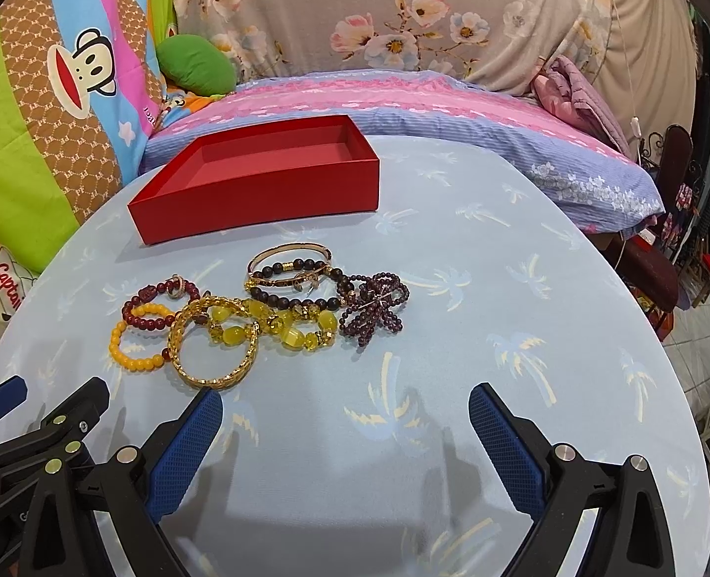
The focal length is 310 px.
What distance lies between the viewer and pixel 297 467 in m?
0.121

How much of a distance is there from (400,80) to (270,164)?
0.849 m

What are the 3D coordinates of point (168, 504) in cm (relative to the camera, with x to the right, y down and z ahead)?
(-5.1, 5.9, 5.7)

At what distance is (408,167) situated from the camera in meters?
0.363

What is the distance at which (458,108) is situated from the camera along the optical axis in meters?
0.590

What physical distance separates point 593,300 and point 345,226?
0.220 m

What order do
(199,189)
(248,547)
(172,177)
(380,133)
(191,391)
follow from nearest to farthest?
(248,547), (191,391), (199,189), (172,177), (380,133)

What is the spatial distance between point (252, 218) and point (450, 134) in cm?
42.2

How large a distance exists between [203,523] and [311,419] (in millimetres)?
77

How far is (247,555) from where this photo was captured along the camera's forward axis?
0.088 m

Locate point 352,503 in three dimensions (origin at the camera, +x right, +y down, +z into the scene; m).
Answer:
(0.000, 0.092, 0.109)

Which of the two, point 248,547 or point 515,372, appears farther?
point 515,372

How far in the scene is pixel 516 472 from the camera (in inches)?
2.70

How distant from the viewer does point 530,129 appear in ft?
1.693

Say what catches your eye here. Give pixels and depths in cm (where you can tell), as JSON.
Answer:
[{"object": "orange bead bracelet", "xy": [139, 341]}, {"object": "gold chain bangle", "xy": [213, 343]}, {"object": "red open box", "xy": [265, 189], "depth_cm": 24.4}, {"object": "dark red bead bracelet", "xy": [159, 300]}]

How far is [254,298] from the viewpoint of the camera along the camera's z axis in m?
0.201

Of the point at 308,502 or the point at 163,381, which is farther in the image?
the point at 163,381

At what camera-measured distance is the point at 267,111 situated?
1.832 feet
